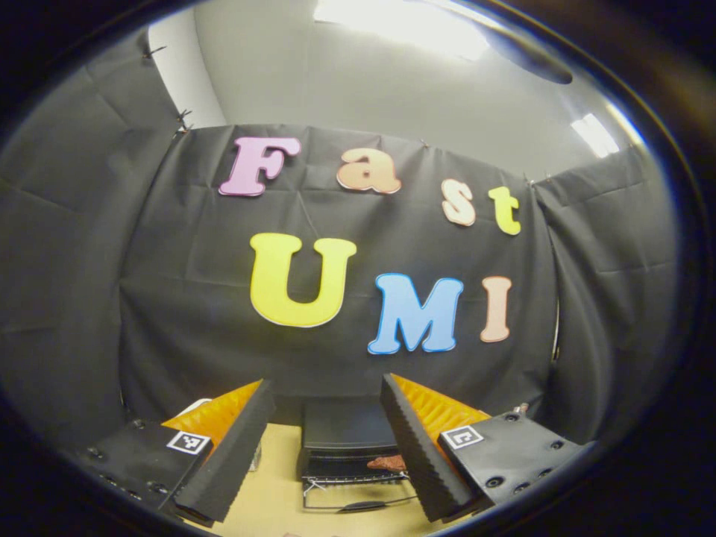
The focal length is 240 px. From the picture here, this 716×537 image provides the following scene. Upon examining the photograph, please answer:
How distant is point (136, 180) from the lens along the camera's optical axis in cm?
59.2

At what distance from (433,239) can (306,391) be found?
0.774 m

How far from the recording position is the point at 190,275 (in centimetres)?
67.2

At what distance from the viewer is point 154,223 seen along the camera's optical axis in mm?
667

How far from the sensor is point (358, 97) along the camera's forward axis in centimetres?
177.7

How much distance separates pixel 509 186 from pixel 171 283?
5.524ft

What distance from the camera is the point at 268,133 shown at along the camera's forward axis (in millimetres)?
874

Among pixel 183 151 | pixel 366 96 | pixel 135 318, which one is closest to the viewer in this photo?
pixel 135 318

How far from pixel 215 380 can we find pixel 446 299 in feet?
2.924

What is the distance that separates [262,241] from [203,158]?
1.862 ft

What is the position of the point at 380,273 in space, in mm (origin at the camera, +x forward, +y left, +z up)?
(823, -77, -19)

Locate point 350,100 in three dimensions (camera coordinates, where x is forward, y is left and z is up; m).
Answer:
(1.813, -0.011, 1.888)

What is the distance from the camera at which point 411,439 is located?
7.6 centimetres

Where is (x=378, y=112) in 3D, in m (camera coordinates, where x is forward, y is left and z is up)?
(1.934, -0.283, 1.775)

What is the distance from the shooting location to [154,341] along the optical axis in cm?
58.5

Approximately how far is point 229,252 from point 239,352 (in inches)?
15.23

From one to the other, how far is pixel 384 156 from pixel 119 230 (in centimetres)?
113.2

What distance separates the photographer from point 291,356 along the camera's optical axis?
27.41 inches

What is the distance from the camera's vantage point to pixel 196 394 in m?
0.598

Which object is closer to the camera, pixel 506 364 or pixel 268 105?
pixel 506 364

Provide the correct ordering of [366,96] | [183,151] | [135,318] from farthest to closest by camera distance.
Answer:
[366,96], [183,151], [135,318]

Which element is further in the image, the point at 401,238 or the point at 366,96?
the point at 366,96
